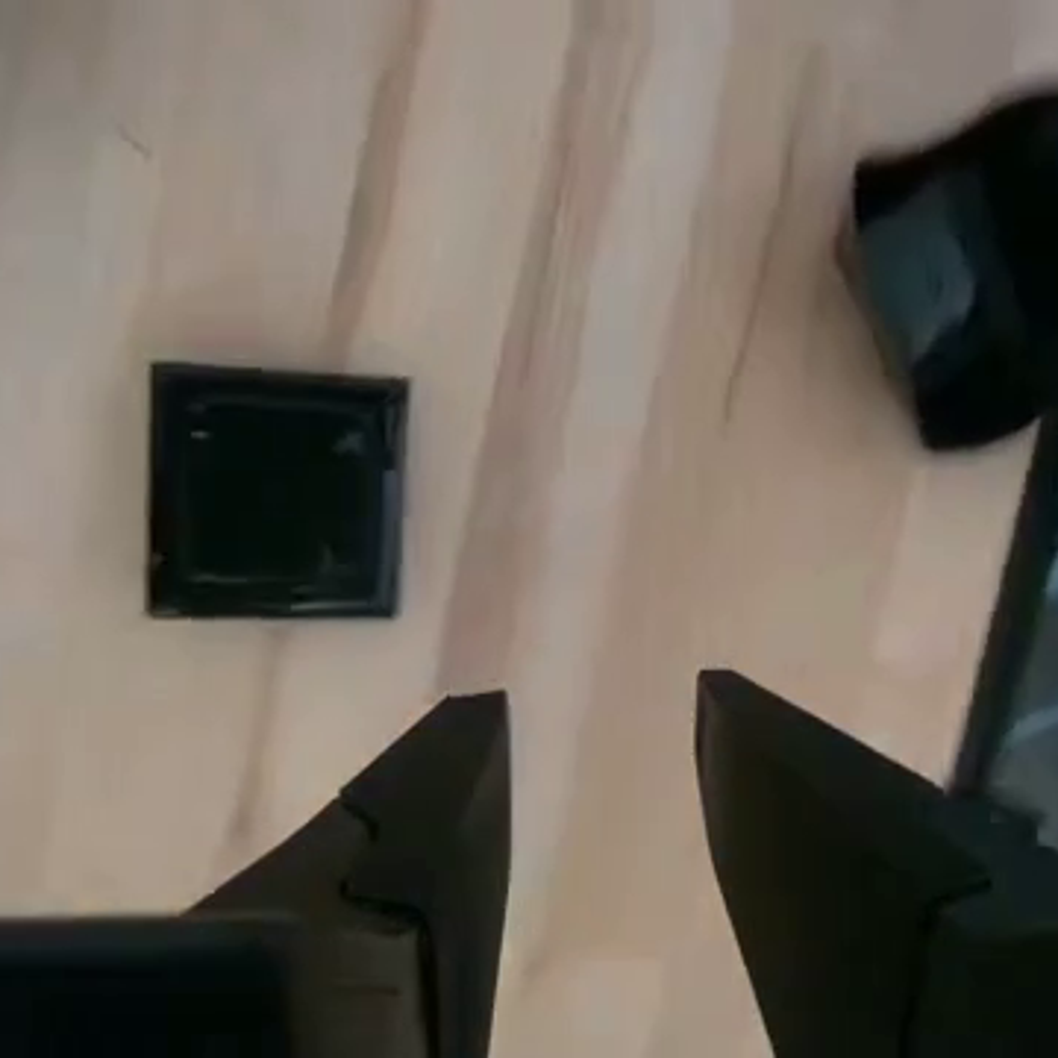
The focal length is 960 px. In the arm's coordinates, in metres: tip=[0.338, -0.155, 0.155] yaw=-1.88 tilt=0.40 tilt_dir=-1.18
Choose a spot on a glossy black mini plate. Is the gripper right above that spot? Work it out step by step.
Glossy black mini plate: pixel (277, 445)
Spot straight below the gripper: (370, 561)
Error right in the picture ~ -0.023 m
Error up in the picture ~ 0.029 m
Picture right, in the arm's axes = (cos(yaw), sin(yaw)) = (cos(-1.88), sin(-1.88)) = (-0.304, -0.953)
Picture up, in the arm's axes = (-sin(yaw), cos(yaw)) = (0.953, -0.304)
Move = error right * picture right + error up * picture up = -0.023 * (-0.304, -0.953) + 0.029 * (0.953, -0.304) = (0.035, 0.013) m
Target = tip + move = (0.338, -0.155) + (0.035, 0.013) = (0.373, -0.142) m
Distance to move = sqrt(0.035**2 + 0.013**2) = 0.037 m
Lined up (within 0.02 m)? 0.037 >= 0.02, so no
